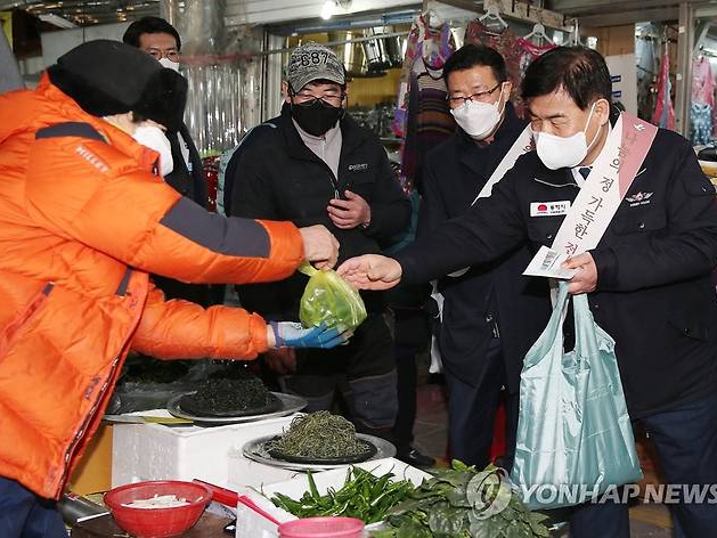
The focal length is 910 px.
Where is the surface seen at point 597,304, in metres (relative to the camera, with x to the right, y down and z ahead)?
(0.73, 0.11, 2.74)

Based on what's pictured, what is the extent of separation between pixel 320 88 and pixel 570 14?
3925 mm

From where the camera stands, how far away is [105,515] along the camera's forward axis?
2.41 metres

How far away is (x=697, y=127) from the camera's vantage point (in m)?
6.77

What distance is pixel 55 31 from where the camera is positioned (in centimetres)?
735

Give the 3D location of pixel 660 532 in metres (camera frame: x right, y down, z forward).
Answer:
(1.35, 1.18, 4.04)

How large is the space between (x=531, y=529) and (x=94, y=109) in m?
1.35

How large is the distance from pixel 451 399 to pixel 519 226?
0.91m

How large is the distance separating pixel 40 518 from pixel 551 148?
175 centimetres

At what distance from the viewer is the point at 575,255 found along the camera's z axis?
264cm

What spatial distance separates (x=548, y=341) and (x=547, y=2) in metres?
5.03

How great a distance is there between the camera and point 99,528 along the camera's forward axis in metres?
2.33

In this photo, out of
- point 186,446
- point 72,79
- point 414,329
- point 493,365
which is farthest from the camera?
point 414,329

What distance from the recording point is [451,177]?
369 centimetres

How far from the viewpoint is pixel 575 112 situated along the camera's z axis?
2728 mm

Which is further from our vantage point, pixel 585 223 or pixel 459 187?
pixel 459 187

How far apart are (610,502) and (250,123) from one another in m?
4.40

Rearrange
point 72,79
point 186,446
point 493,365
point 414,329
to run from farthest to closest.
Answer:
point 414,329 → point 493,365 → point 186,446 → point 72,79

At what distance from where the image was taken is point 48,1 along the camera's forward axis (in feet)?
22.6

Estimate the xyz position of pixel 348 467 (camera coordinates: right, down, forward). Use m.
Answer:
(-0.03, 0.53, 2.40)

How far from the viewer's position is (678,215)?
8.77 ft

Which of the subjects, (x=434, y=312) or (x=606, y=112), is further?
(x=434, y=312)

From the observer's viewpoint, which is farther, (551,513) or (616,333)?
(551,513)
